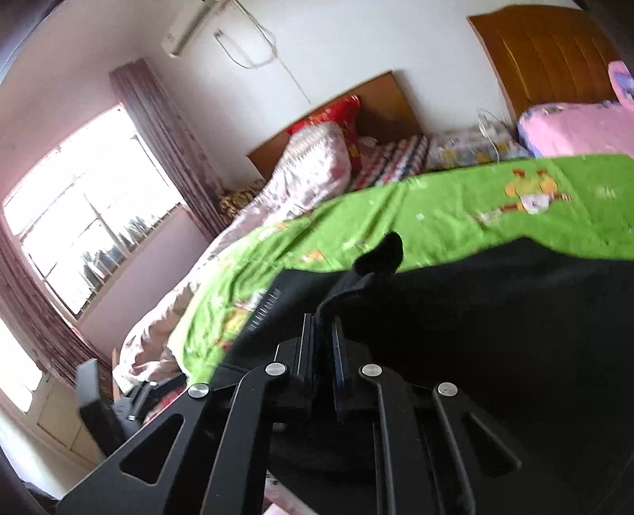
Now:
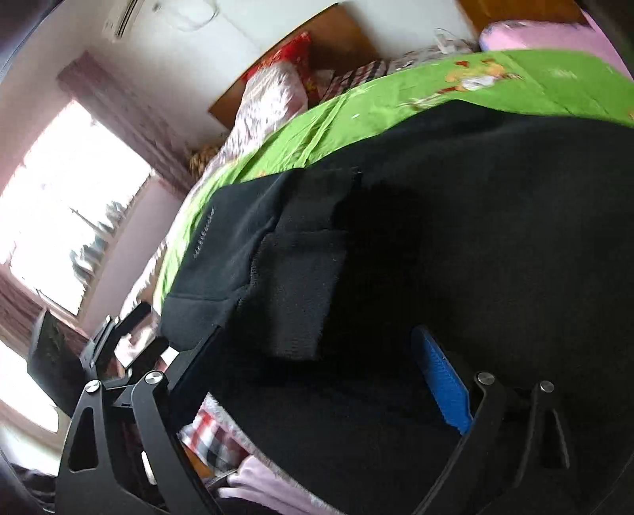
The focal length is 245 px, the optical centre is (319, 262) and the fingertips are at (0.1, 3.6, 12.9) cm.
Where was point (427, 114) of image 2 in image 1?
[502, 249]
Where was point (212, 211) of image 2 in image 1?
[275, 292]
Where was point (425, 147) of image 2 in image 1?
[502, 288]
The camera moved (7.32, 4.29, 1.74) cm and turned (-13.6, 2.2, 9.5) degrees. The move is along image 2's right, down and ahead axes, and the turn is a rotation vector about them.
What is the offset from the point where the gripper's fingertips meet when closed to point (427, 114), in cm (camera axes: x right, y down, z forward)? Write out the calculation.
In image 1: (502, 249)
Lens distortion: too large to triangulate
Estimated depth ≈ 17.2 cm
Right of the camera ≈ 9.6 cm
Down from the camera ≈ -13.1 cm
From the fingertips = (right, down, depth) - fingertips = (9.6, -13.1, 17.2) - (0.1, 3.6, 12.9) = (9.5, -16.7, 4.3) cm
Is that point where the fingertips would close? no
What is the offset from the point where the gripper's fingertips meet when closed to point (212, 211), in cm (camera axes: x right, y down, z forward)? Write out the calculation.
In image 1: (275, 292)
Lens distortion: too large to triangulate
Estimated depth ≈ 27.1 cm
Right of the camera ≈ -12.9 cm
Down from the camera ≈ -6.1 cm
From the fingertips = (right, down, depth) - fingertips = (-12.9, -6.1, 27.1) - (0.1, 3.6, 12.9) = (-13.0, -9.7, 14.2) cm
Is that point where the fingertips would close? no
